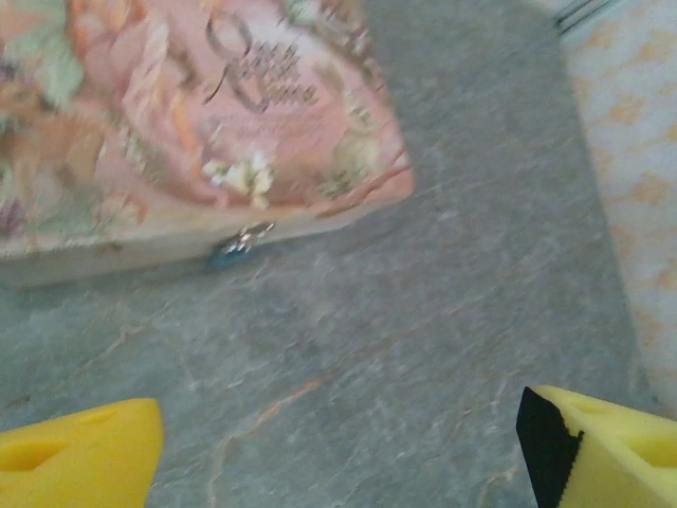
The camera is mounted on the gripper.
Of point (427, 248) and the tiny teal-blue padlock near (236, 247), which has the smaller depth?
tiny teal-blue padlock near (236, 247)
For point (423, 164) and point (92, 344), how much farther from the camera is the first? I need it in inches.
7.5
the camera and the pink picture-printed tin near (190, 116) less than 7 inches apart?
Nope.
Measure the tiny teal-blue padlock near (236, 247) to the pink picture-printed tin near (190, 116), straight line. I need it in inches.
2.9
